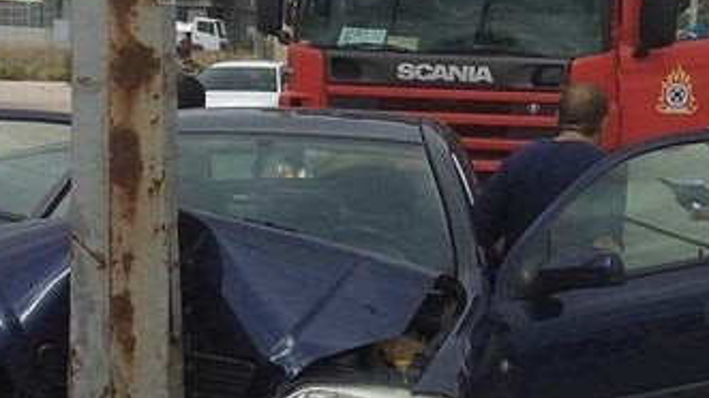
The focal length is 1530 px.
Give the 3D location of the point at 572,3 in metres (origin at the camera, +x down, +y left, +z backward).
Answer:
(-1.31, -1.46, -10.21)

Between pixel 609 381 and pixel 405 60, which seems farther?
pixel 405 60

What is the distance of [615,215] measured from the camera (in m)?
5.49

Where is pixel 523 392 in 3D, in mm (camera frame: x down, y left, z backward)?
(637, -555, -4975)

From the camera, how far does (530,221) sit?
5617mm

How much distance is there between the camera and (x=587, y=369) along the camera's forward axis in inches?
203

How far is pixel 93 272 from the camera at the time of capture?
12.8ft

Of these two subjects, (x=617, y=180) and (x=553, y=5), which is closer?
(x=617, y=180)

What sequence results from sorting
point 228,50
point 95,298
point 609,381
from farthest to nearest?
1. point 228,50
2. point 609,381
3. point 95,298

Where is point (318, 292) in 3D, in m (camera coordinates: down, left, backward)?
(0.25, 0.10, -4.03)

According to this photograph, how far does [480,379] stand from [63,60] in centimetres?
4376

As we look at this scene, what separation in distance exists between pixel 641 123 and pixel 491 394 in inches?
249

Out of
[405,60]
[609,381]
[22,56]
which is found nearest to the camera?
[609,381]

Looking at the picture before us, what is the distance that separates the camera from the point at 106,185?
3.92 meters

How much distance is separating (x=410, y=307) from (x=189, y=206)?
1.29 m

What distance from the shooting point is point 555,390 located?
16.6ft

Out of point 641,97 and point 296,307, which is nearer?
point 296,307

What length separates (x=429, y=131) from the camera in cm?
570

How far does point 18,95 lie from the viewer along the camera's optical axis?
3569 cm

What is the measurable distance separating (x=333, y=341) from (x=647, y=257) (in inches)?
79.9

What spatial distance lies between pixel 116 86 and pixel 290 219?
1309mm

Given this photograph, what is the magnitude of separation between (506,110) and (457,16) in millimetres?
740

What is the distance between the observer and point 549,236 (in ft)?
17.0
